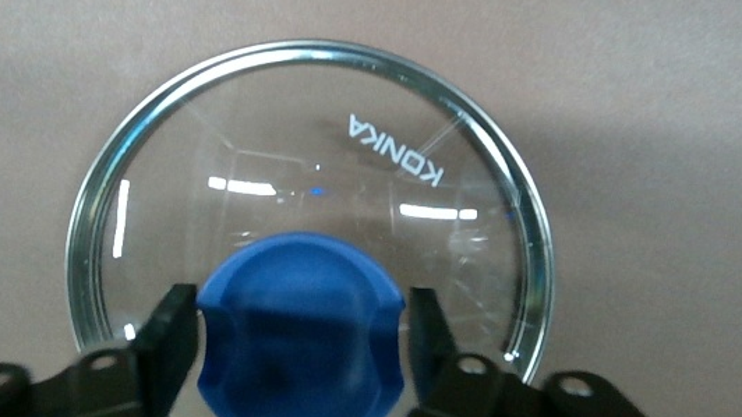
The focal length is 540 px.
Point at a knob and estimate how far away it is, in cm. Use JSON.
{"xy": [300, 354], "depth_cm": 14.8}
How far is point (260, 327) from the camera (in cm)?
14.8
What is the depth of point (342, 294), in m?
0.149
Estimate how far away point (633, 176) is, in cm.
19.5
